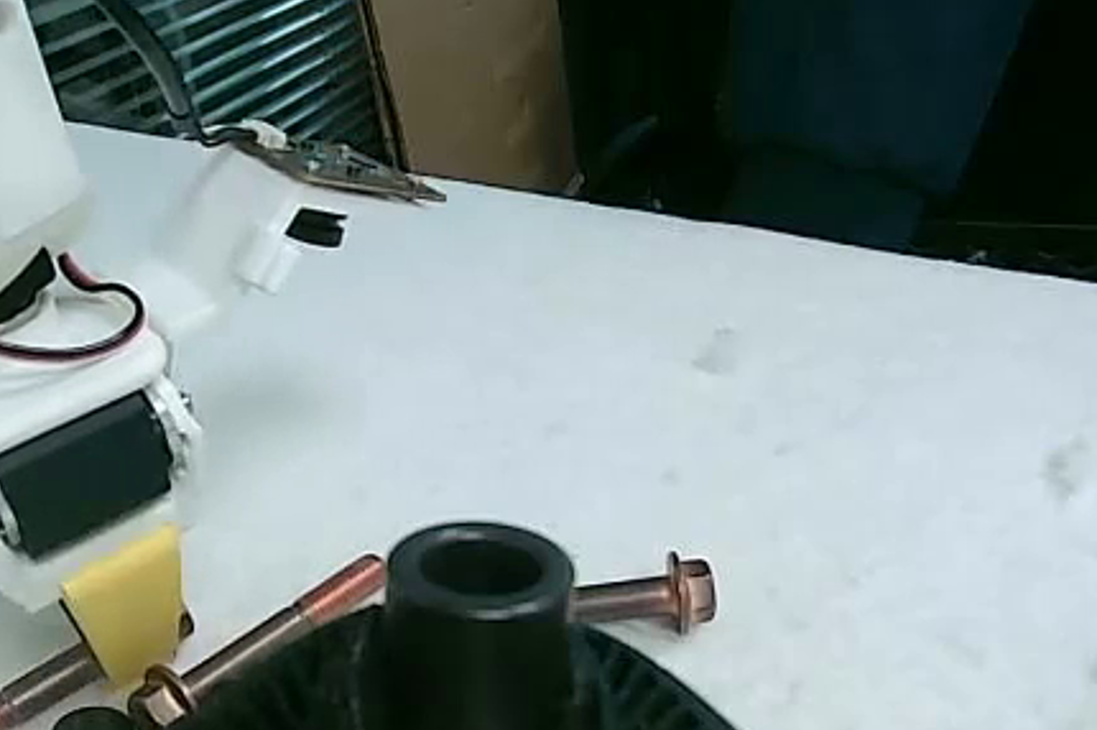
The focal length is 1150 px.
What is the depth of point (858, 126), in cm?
37.0
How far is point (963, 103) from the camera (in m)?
0.35
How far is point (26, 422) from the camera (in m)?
0.21
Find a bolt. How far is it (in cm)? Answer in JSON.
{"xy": [677, 598], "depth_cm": 25.4}
